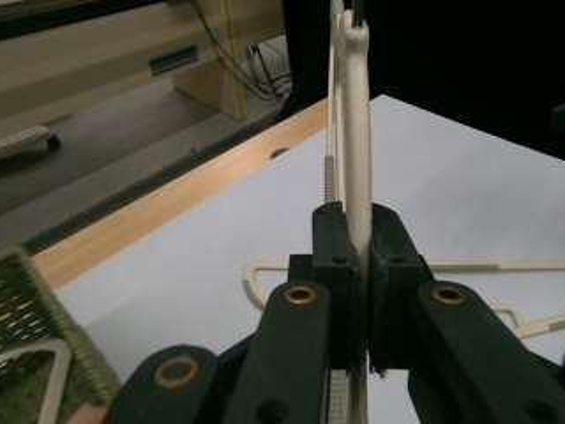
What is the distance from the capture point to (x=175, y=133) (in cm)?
181.9

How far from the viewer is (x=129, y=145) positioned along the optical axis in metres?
1.764

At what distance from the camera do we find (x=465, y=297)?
0.067m

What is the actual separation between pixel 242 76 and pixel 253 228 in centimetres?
145.0

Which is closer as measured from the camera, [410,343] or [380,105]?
[410,343]

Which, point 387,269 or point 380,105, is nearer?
point 387,269

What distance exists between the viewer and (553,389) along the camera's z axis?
0.046m

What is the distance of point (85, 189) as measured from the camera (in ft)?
5.079

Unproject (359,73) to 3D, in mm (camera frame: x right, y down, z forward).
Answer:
(17, -30, 83)

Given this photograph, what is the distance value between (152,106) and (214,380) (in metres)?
2.150

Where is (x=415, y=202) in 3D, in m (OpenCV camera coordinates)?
(0.179, -0.013, 0.501)

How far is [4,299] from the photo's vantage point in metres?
0.326

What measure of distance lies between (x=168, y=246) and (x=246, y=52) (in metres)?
1.614

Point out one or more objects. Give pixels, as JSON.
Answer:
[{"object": "hanger", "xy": [357, 115]}]

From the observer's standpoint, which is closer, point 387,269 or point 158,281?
point 387,269

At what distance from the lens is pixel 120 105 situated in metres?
2.064

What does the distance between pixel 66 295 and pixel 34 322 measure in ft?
0.244

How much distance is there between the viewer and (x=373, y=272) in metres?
0.082
